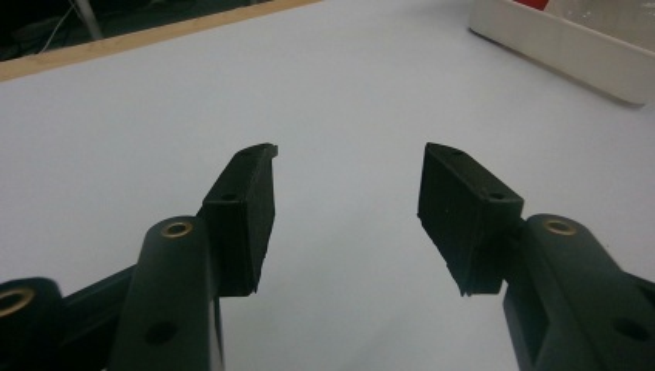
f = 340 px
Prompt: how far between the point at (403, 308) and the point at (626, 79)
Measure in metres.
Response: 0.331

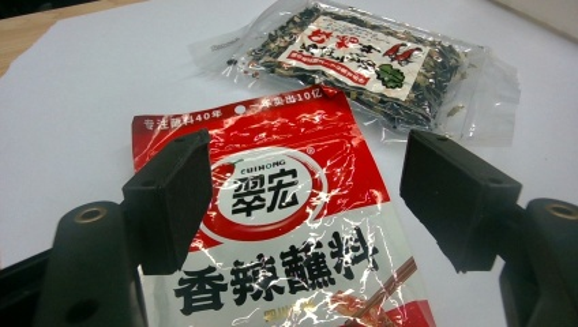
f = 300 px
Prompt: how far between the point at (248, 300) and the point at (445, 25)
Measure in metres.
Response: 0.369

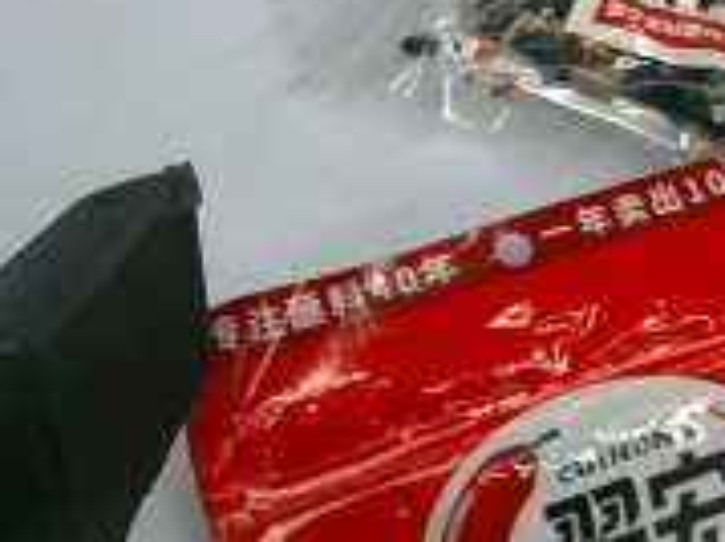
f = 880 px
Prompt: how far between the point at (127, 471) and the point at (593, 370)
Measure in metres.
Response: 0.119

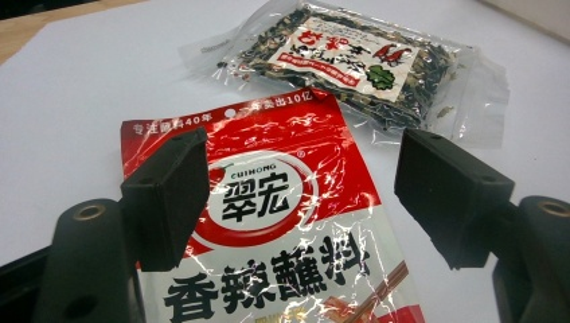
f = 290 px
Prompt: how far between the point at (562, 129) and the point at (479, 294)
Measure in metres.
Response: 0.182

